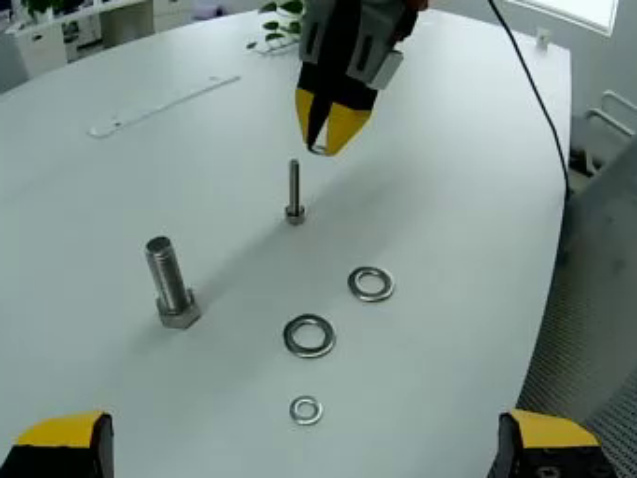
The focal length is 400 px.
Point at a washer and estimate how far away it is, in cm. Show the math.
Position in the image: (296, 323)
Endpoints: (284, 336), (335, 336)
Size in the image = 335 - 284 = 51 px
Physical size ≈ 3.4 cm
Depth = focal length * physical size / size in the image = 400 * 3.4 / 51 = 26.7 cm
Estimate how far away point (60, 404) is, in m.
0.215
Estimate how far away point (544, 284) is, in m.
0.302
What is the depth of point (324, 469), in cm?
19.6
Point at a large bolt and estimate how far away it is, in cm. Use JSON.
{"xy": [180, 312], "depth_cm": 26.4}
